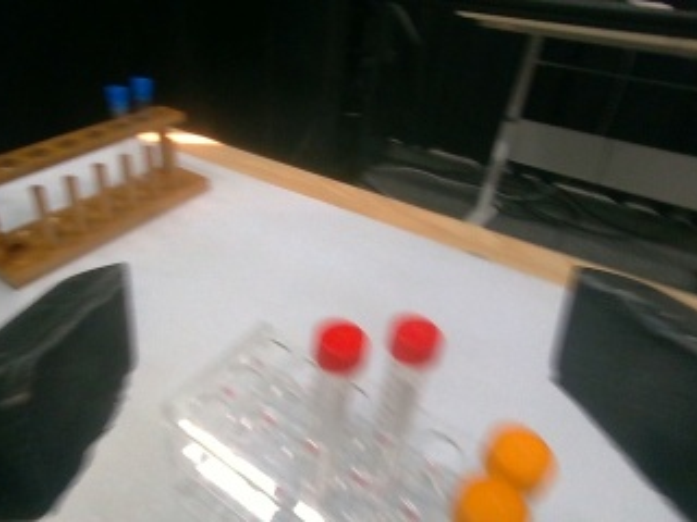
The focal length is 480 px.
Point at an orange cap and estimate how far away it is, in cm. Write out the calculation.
Pixel: (491, 501)
Endpoints: (458, 499), (521, 499)
Size in the image = 521 − 458 = 63 px
Real size ≈ 1.9 cm
Depth = focal length × real size / size in the image = 480 × 1.9 / 63 = 14.5 cm
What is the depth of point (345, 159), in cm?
188.2
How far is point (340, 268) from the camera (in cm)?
44.1
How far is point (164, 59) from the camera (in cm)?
158.0
